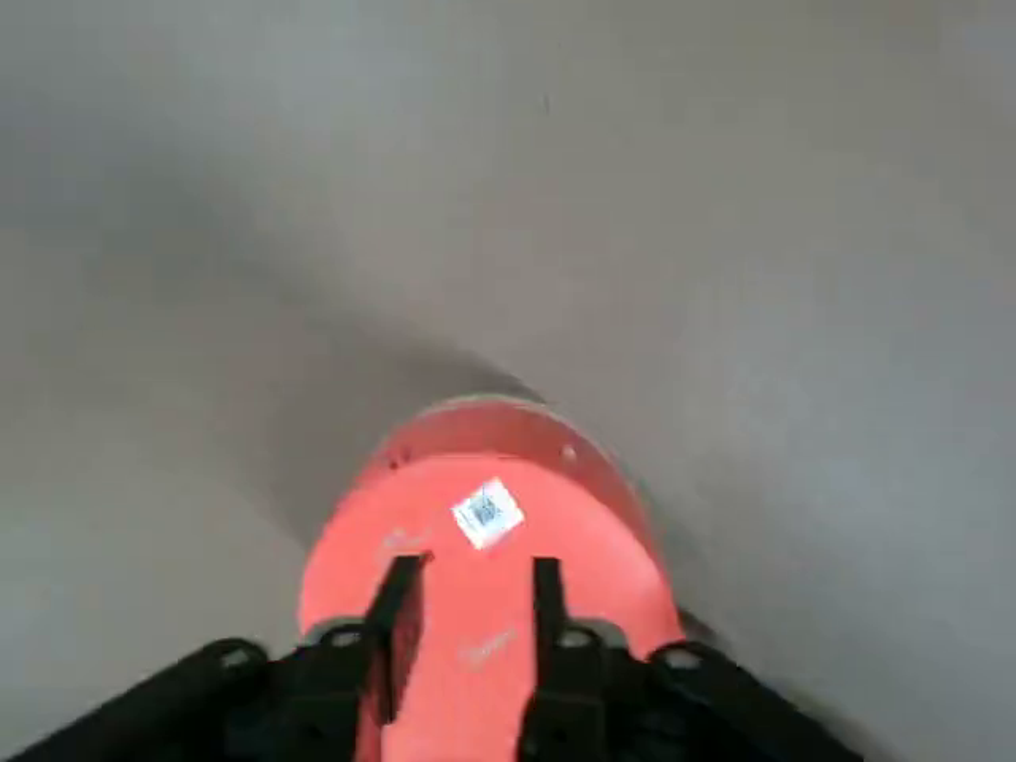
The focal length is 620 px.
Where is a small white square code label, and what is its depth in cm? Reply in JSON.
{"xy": [488, 515], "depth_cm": 26.9}
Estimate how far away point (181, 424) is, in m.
0.458
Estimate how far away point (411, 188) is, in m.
0.426
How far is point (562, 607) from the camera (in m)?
0.123
